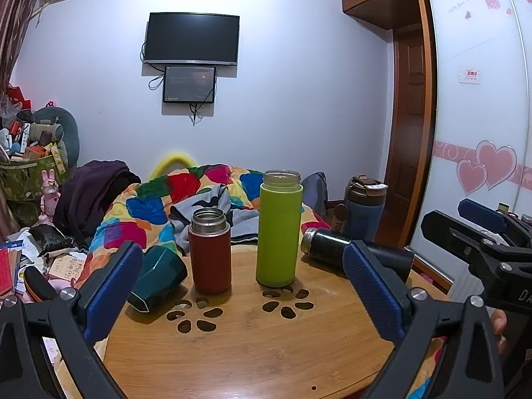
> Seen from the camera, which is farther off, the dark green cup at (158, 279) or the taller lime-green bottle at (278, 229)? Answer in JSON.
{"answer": "taller lime-green bottle"}
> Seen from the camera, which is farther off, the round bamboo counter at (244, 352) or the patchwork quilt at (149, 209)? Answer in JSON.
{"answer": "patchwork quilt"}
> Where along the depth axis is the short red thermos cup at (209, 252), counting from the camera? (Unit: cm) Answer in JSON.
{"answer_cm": 31.6}
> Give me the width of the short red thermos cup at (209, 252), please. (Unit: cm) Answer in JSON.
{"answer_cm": 5.9}
